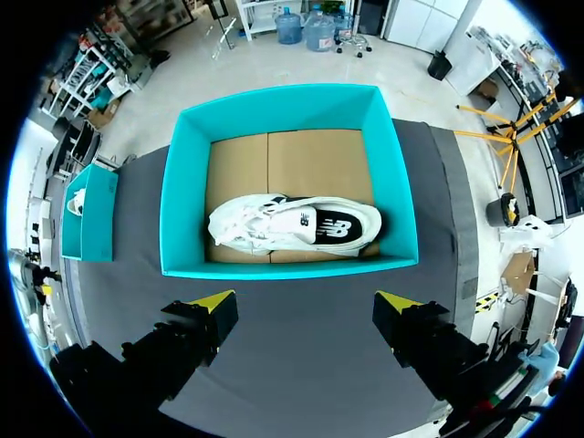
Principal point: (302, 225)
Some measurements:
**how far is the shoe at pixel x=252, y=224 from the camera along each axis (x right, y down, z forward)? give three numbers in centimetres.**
(-8.2, -0.1, 28.3)

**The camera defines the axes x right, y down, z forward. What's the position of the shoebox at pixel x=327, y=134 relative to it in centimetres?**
(4.5, -19.6, 38.4)

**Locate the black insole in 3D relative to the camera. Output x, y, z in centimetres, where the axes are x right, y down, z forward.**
(5.2, 0.5, 31.3)

